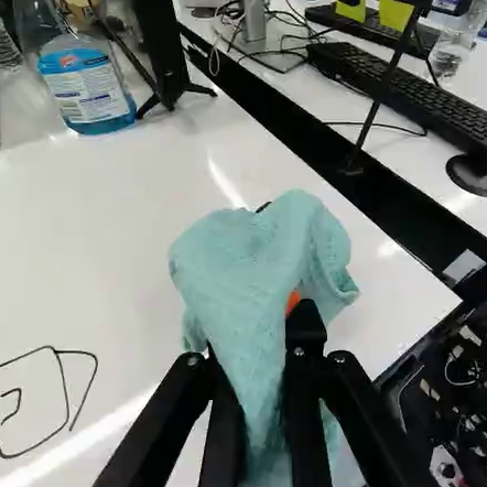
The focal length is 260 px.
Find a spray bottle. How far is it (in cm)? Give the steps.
Pixel: (94, 88)
Edge pixels: (36, 70), (91, 37)
Apparent span = √((91 − 36)² + (70 − 37)²) = 64 px
Physical span ≈ 8.7 cm
Distance from the camera = focal length × physical span / apparent span = 260 × 8.7 / 64 = 35.3 cm
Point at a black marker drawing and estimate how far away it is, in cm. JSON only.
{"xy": [65, 391], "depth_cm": 22.9}
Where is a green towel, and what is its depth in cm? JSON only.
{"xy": [257, 263], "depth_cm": 14.4}
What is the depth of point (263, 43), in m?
0.61
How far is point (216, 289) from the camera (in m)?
0.13
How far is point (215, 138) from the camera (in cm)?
43.2
